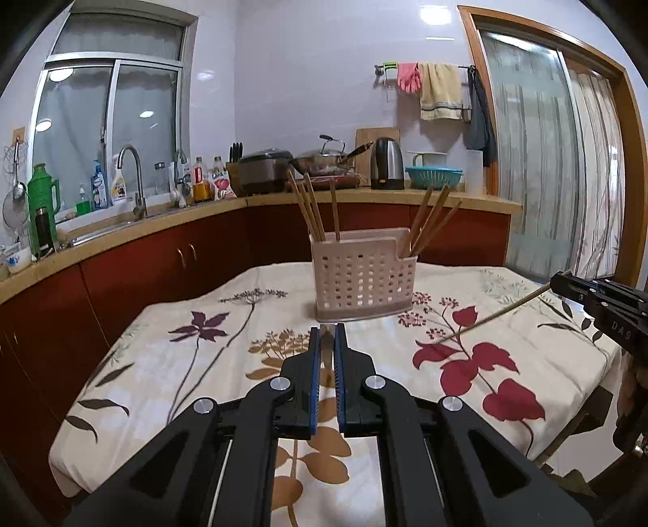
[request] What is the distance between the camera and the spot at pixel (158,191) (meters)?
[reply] 1.235 meters
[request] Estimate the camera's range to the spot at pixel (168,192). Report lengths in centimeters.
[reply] 119.1 centimeters
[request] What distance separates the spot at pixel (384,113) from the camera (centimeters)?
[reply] 117.8 centimeters
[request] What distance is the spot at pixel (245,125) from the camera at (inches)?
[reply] 60.7 inches
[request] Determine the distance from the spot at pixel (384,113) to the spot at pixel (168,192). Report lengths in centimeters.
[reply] 133.8 centimeters
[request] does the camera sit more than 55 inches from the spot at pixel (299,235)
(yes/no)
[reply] no
